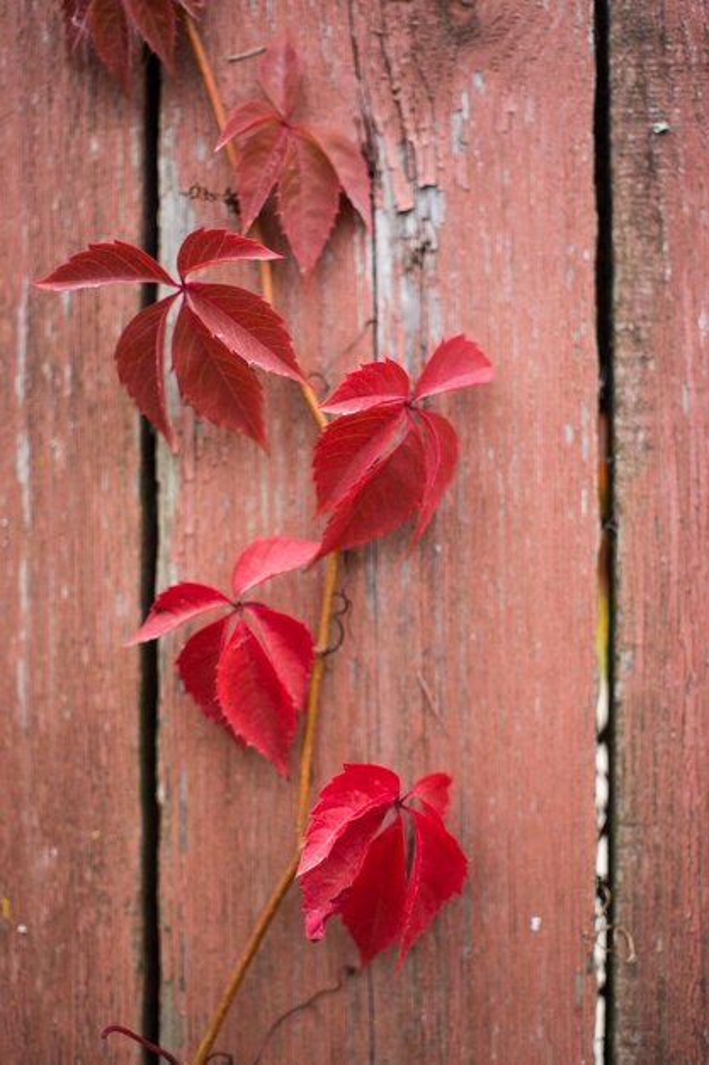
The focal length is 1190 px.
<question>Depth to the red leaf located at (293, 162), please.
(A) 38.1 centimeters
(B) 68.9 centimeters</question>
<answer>(A)</answer>
